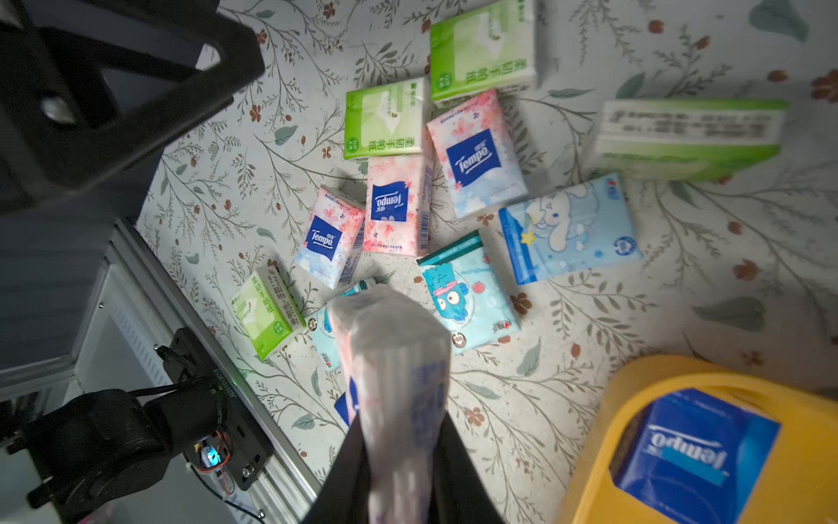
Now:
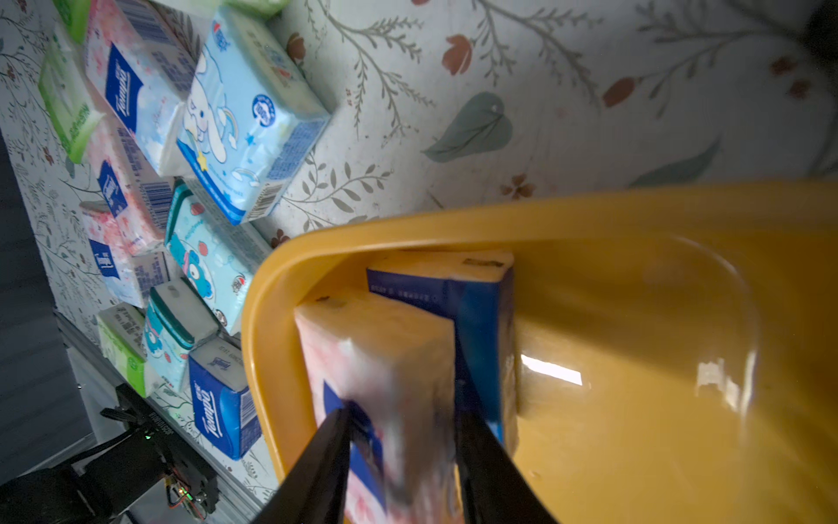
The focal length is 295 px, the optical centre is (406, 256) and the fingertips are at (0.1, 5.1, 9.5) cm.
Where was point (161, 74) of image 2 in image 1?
[518, 167]
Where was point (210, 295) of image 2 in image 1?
[460, 320]
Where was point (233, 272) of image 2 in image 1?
[501, 315]
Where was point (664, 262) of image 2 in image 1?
out of view
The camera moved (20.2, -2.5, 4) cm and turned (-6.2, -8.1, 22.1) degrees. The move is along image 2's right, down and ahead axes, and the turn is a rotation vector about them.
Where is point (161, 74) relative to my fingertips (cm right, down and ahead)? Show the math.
Same point in image 1: (518, 167)
Lens distortion: small
Corrected for the turn = (518, 167) rotated by (6.2, 8.1, -22.1) degrees = (520, 76)
Parallax in x = 520 - 161 = 359 px
Pixels from centre = 520 - 406 = 114 px
Depth = (focal length · move right - pixels from centre · move ahead) / parallax = (295 · 20.2 - 114 · 4) / 359 = (5959 - 456) / 359 = 5503 / 359 = 15.3 cm
Right of the camera ≈ -12.7 cm
Down from the camera ≈ -8.9 cm
From the fingertips = (right, down, depth) - fingertips = (-12.7, -8.9, 15.3) - (0.1, 5.1, 9.5) = (-12.8, -14.0, 5.8) cm
Between the fingers? no
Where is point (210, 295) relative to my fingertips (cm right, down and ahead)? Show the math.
Same point in image 1: (460, 320)
Lens distortion: small
Corrected for the turn = (460, 320) rotated by (6.2, 8.1, -22.1) degrees = (517, 256)
Parallax in x = 517 - 210 = 307 px
Pixels from centre = 517 - 406 = 111 px
Depth = (focal length · move right - pixels from centre · move ahead) / parallax = (295 · 20.2 - 111 · 4) / 307 = (5959 - 444) / 307 = 5515 / 307 = 18.0 cm
Right of the camera ≈ -11.9 cm
Down from the camera ≈ 2.2 cm
From the fingertips = (right, down, depth) - fingertips = (-11.9, 2.2, 18.0) - (0.1, 5.1, 9.5) = (-12.0, -2.9, 8.5) cm
Between the fingers? no
